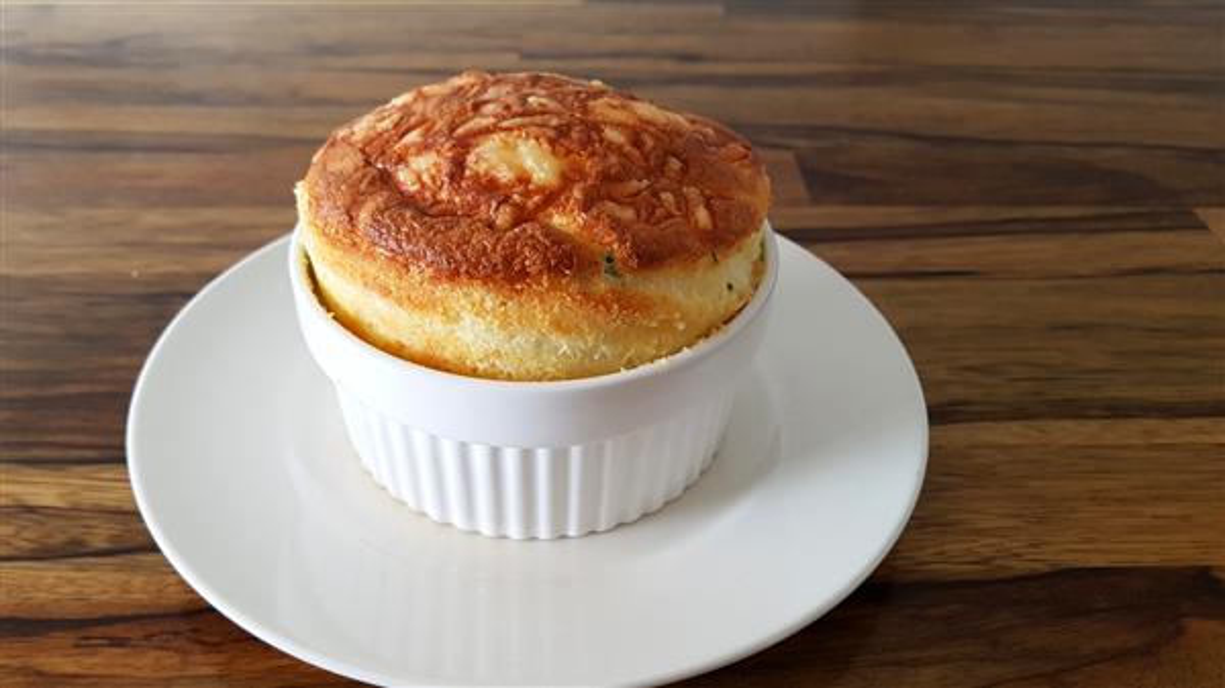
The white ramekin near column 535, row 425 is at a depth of 13.6 in.
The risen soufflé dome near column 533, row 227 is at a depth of 13.5 in.
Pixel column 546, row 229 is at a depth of 13.5 in.
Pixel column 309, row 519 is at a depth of 14.3 in.
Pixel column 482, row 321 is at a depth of 13.4 in.
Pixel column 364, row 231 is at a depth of 13.7 in.
